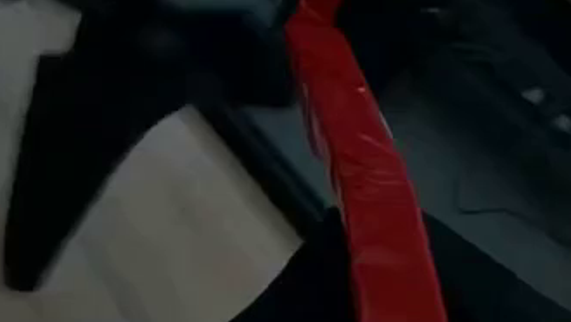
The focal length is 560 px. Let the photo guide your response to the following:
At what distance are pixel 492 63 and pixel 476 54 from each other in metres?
0.096

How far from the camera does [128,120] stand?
172 mm

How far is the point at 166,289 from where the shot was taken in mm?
299

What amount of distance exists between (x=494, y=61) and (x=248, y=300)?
2.866m

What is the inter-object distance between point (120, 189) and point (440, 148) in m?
2.251

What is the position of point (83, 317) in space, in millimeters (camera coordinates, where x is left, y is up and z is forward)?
(91, -71, 267)

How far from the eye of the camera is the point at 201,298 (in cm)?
30.4

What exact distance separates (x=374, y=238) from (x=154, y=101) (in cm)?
11.1

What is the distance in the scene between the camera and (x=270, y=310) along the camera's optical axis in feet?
0.220

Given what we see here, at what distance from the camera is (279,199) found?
37.5 centimetres

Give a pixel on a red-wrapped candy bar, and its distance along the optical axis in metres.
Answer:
[367, 227], 0.080 metres

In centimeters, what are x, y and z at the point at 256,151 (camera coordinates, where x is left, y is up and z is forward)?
(1.9, 0.7, 38.9)

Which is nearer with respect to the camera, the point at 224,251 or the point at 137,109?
the point at 137,109

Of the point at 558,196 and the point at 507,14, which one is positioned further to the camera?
the point at 507,14

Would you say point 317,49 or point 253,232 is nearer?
point 317,49

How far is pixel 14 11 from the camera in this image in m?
0.403

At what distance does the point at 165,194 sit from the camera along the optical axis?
0.345 m

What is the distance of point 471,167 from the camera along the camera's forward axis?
96.05 inches
